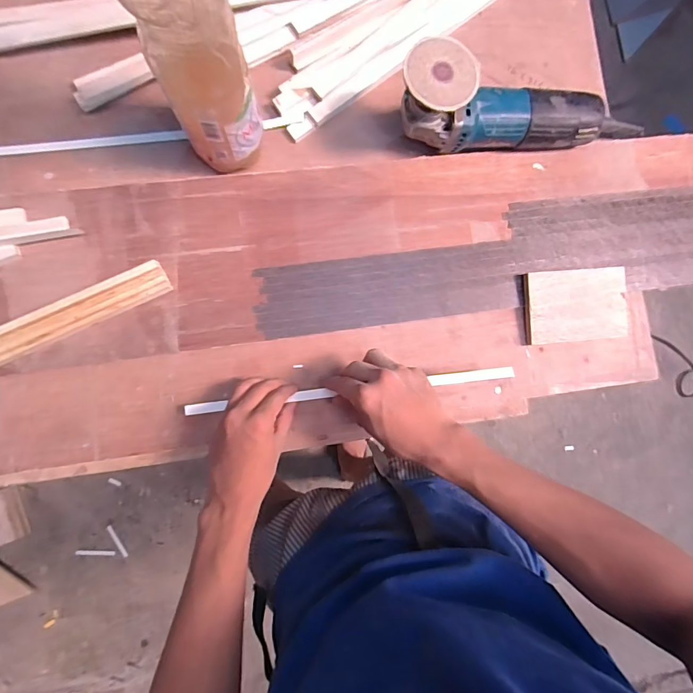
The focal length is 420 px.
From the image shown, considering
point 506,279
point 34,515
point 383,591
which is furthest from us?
point 34,515

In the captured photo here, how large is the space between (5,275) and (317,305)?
0.359 m

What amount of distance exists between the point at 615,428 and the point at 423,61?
1454 mm

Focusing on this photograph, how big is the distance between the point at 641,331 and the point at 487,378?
0.252 metres

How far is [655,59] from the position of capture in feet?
5.101

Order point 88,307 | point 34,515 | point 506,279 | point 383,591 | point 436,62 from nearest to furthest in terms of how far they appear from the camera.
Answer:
point 383,591
point 436,62
point 88,307
point 506,279
point 34,515

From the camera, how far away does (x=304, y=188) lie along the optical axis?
1.671 feet

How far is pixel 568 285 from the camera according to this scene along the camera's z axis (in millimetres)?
521

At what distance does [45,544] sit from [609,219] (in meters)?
1.640

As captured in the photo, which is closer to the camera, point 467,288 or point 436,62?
point 436,62

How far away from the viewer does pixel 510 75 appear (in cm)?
56.1

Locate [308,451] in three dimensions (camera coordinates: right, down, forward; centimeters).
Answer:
(-12.4, 34.3, 136.0)

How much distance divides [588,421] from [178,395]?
1.419 m

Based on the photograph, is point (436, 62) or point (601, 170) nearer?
point (436, 62)

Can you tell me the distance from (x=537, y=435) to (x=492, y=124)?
47.11 inches

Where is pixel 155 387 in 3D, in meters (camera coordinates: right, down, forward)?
(-0.225, 0.048, 0.491)

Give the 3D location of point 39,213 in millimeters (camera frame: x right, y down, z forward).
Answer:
(-351, -152, 476)

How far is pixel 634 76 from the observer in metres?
1.622

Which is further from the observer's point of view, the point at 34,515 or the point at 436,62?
the point at 34,515

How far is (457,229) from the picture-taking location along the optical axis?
1.712 feet

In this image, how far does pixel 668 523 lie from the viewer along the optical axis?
56.12 inches

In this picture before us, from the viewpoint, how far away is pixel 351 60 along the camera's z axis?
1.708 ft

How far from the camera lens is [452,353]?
20.56 inches
